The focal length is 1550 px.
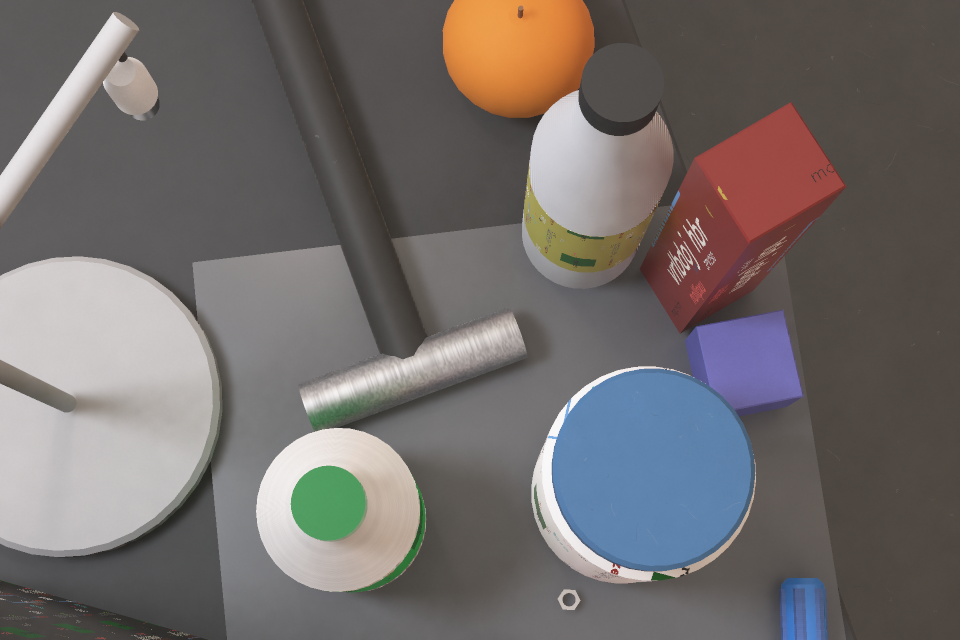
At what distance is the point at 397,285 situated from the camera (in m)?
0.760

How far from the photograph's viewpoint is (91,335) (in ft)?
2.508

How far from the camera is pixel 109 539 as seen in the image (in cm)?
74.7

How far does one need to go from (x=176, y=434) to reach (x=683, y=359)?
0.253m

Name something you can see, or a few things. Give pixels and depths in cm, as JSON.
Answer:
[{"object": "plug", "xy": [133, 89], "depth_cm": 53.4}, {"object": "box", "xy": [739, 216], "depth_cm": 58.2}]

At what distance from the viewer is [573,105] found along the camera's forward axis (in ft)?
2.033

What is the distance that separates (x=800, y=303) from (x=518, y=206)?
94.0cm

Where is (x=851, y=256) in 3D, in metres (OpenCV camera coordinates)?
(0.402, -0.069, 1.682)

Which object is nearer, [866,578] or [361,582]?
[361,582]

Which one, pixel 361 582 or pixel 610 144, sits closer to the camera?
pixel 610 144

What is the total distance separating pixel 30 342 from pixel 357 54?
0.724ft

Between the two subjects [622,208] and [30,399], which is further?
[30,399]

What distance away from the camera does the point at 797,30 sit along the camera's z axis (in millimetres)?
1727

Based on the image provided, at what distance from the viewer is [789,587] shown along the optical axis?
74.0cm

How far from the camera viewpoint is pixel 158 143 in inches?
31.39

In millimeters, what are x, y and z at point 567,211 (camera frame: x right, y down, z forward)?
(36, -45, 646)

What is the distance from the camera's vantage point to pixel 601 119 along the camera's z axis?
0.562 meters

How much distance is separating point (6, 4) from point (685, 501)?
45.0 centimetres
